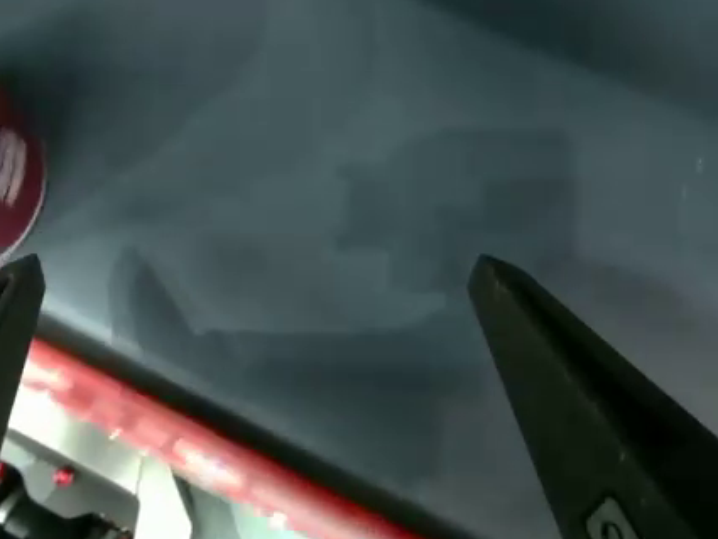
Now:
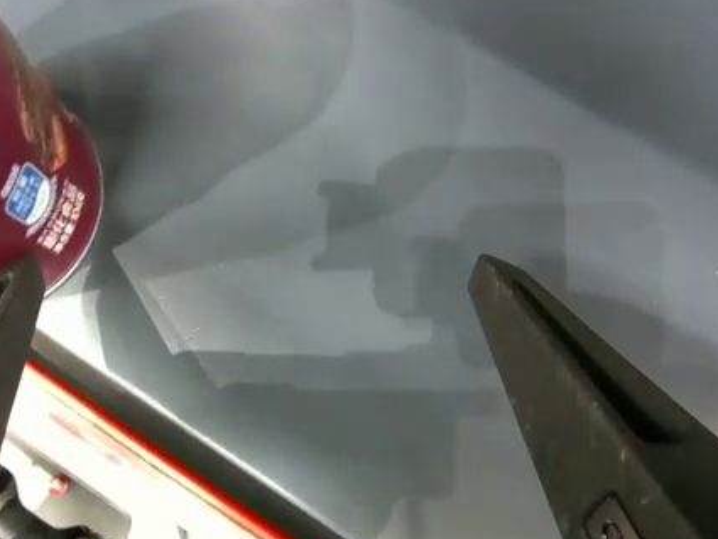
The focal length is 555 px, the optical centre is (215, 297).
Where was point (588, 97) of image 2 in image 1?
[434, 14]
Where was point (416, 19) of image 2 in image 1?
out of view
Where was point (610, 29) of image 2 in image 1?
out of view
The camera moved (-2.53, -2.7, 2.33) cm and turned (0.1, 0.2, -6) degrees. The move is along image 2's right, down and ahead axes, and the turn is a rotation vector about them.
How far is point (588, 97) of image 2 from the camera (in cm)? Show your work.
Match in image 1: (434, 14)
Lens distortion: small
With the camera's turn undone = (434, 14) rotated by (-0.1, -0.2, 6) degrees = (460, 40)
Disparity in x = 460 − 588 = -128 px
Pixels from centre = 460 − 215 = 245 px
Depth = (focal length × move right − pixels from centre × move ahead) / disparity = (555 × (-2.53) − 245 × 2.33) / (-128) = (-1404.15 − 570.85) / (-128) = -1975 / (-128) = 15.4 cm
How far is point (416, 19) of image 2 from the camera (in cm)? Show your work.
Match in image 1: out of view, so can't triangulate
Estimated depth ≈ 15.9 cm
